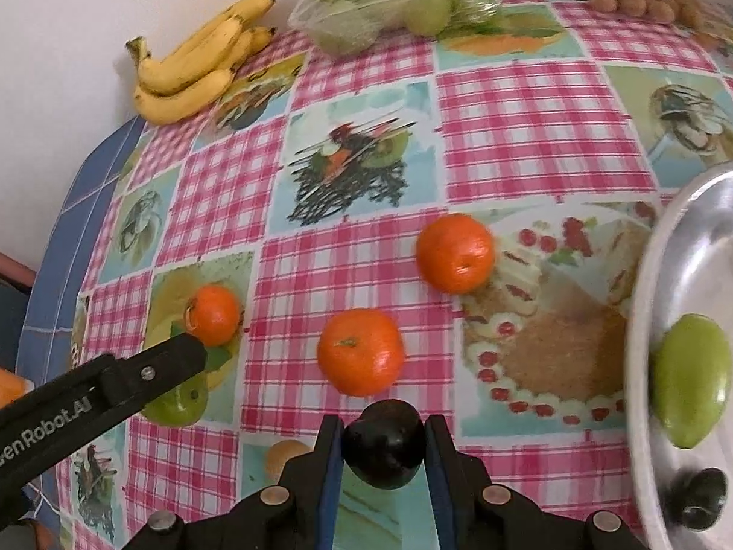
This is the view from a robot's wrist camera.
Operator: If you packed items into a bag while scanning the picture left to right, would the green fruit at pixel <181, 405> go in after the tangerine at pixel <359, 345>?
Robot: no
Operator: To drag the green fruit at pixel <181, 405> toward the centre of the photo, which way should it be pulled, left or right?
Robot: right
